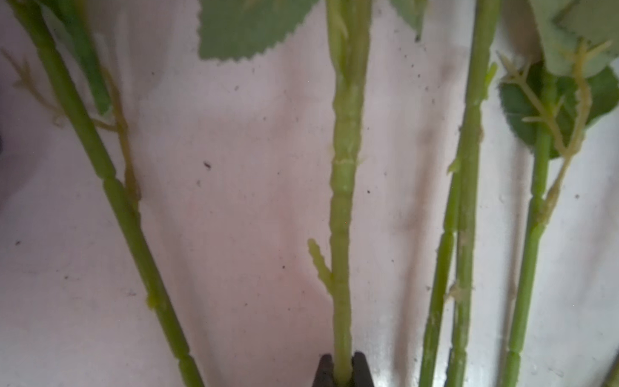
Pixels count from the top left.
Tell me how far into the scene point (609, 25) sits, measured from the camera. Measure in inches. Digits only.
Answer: 3.1
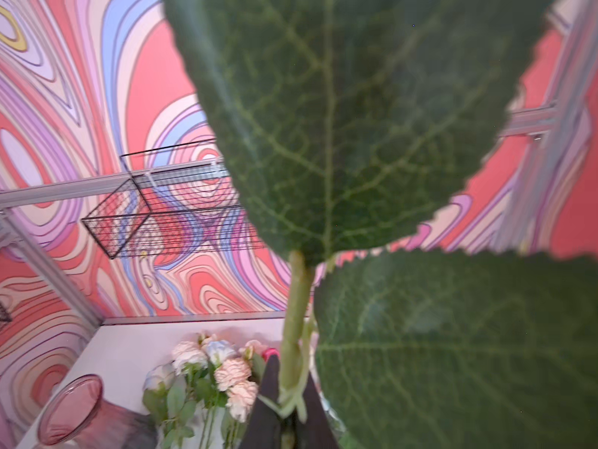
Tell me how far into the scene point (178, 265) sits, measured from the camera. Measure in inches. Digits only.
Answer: 27.7
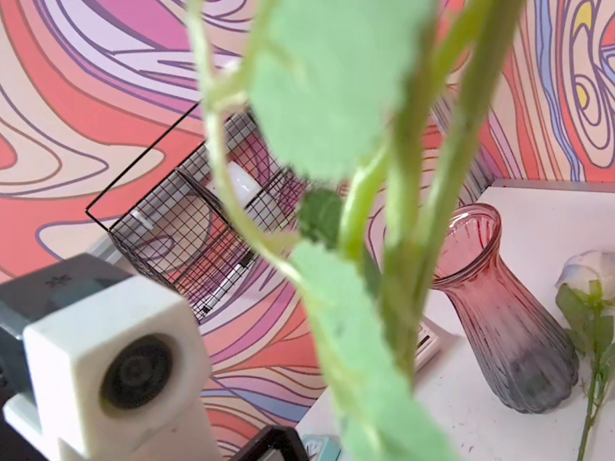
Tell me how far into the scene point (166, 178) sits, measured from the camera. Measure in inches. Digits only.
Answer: 26.2
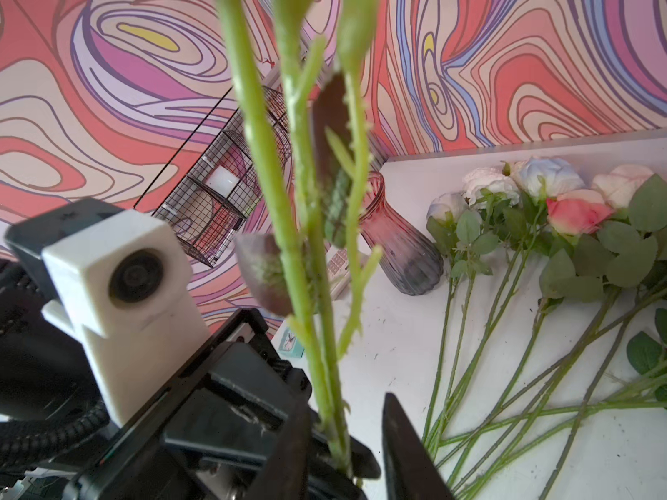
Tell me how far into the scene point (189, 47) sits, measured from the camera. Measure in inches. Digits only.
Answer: 24.0
